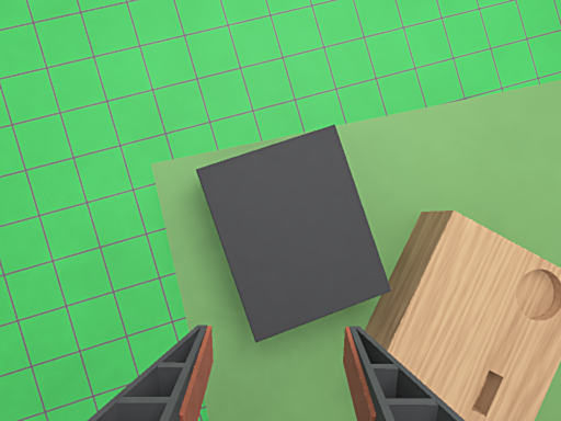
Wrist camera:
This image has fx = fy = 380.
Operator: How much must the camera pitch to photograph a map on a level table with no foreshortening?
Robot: 6 degrees
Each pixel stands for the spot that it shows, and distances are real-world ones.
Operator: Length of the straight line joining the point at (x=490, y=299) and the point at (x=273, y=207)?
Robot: 15.1 centimetres
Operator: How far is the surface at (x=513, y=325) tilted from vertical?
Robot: 90 degrees
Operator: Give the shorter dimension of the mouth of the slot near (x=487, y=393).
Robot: 1.1 centimetres
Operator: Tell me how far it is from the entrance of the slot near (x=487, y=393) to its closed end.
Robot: 1.2 centimetres
